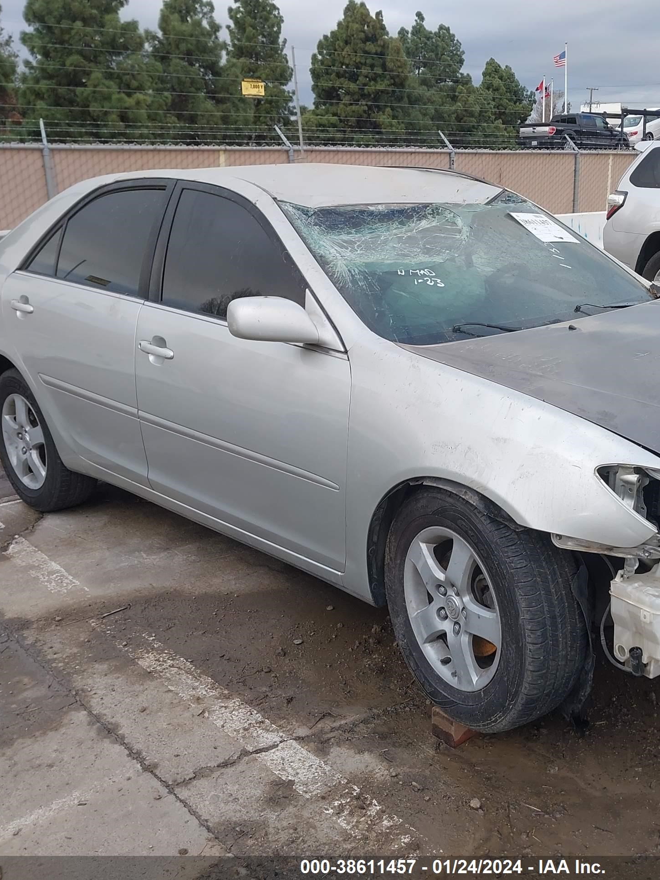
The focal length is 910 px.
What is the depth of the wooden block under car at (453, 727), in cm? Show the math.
Edge pixels: (431, 708), (475, 735)
Actual size ≈ 16.6 cm
Apparent size = √((475 - 431)² + (735 - 708)²) = 52 px
Distance = focal length · actual size / apparent size = 910 · 16.6 / 52 = 290.5 cm
